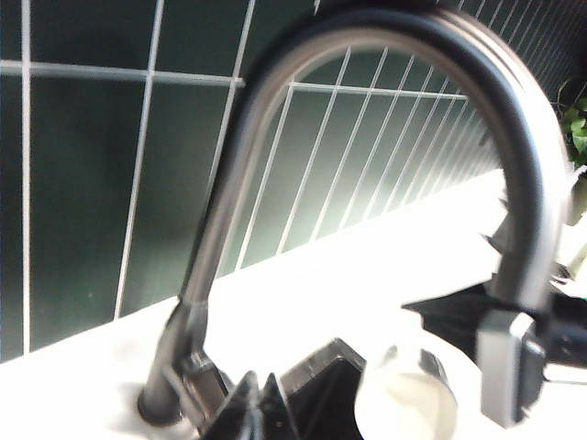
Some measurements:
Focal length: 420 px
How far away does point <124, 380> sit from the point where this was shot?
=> I'd say 41 cm.
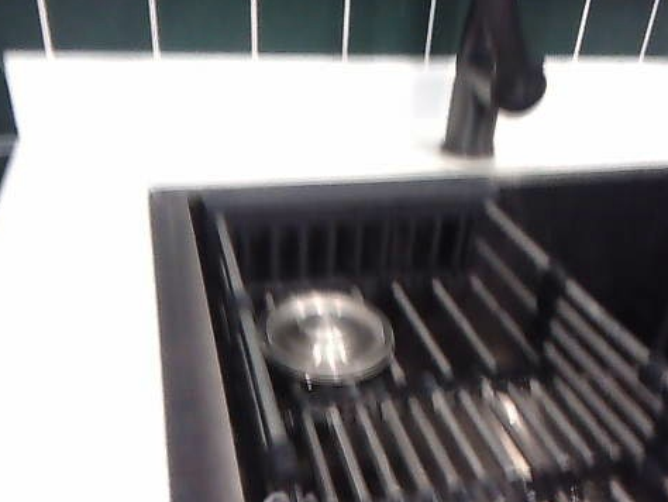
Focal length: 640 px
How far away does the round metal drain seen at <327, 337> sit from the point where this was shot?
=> I'd say 39 cm.
